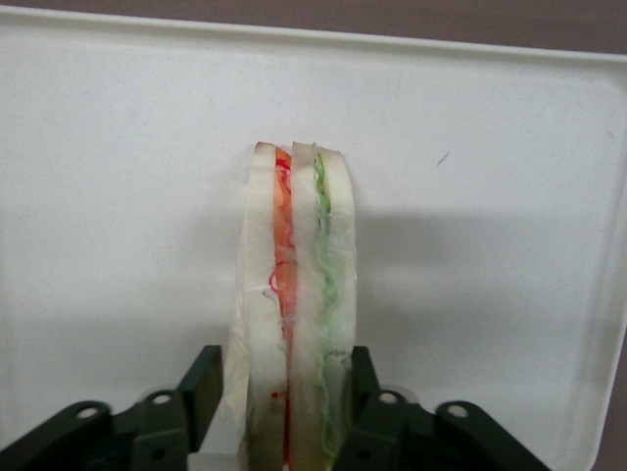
What's the distance to the surface at 251,430 from the camera position? About 13.7 centimeters.
Please compute the straight-line distance between the surface at 338,195 and the surface at 340,31. Around 9.7 centimeters, point to point.
What's the distance from my viewpoint to the surface at 499,438? Approximately 9.5 centimeters.
Checking: how far is the surface at 340,31 from my camera right now? The camera is 19.4 centimeters from the surface at 340,31.
Looking at this photo, is the surface at 544,400 or the surface at 338,195 farther from where the picture was taken? the surface at 544,400
Estimate depth: the surface at 584,335. Looks like 23.2 centimeters.
Is the surface at 423,111 nearer than 33 centimeters to the camera or not? Return a boolean. True
